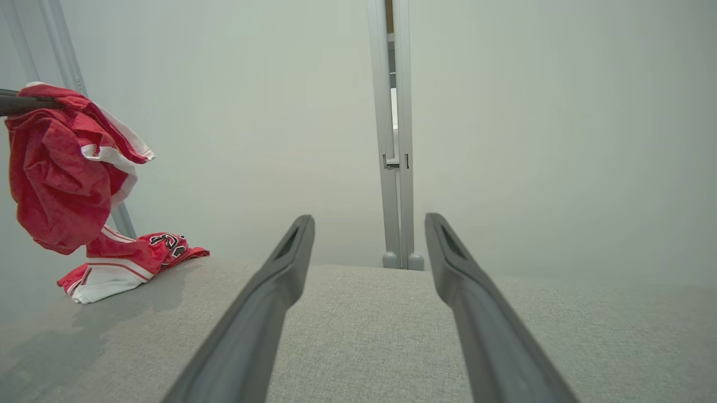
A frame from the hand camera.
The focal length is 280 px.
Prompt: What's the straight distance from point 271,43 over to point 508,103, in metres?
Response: About 0.553 meters.

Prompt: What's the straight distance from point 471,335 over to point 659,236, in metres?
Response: About 0.759 meters.

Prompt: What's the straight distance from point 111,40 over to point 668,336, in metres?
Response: About 1.319 meters.

